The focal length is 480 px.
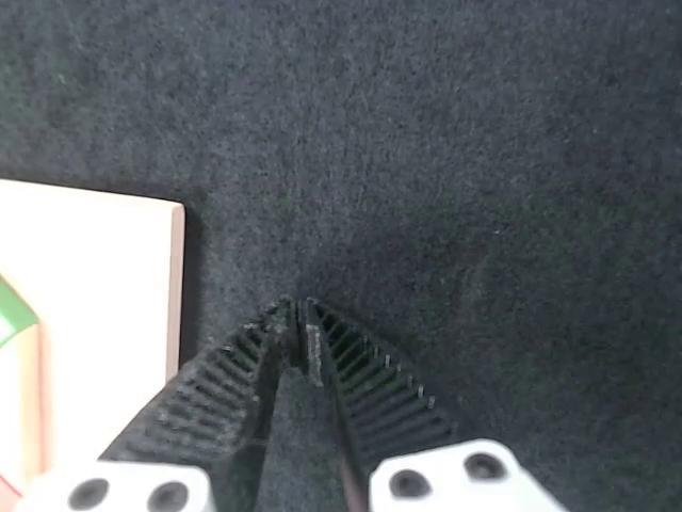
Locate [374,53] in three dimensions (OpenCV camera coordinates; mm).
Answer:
(9, -44, 111)

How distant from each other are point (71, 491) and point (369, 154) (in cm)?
8.7

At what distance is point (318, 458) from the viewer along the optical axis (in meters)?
0.133

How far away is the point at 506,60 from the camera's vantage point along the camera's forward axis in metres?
0.109

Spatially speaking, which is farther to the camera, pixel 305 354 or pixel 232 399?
pixel 305 354

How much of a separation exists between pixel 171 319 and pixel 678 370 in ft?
0.422

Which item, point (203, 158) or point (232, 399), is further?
point (203, 158)

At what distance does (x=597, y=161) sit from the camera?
11.3 centimetres

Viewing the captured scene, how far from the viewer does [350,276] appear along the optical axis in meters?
0.121

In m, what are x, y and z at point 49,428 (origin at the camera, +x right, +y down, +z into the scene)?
(-0.078, 0.049, 0.132)

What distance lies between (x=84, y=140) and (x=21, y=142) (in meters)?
0.016

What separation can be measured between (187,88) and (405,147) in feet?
0.175

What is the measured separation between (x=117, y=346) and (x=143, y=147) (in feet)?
0.168

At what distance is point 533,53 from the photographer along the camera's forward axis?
0.357 ft

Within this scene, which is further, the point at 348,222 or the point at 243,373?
the point at 348,222

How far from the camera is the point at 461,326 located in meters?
0.122

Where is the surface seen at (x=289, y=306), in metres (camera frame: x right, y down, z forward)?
(-0.011, 0.015, 0.120)

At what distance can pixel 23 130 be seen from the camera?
0.389ft

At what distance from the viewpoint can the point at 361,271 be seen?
4.76 inches

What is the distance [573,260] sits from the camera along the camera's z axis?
0.118 metres

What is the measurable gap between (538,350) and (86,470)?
10.2 centimetres
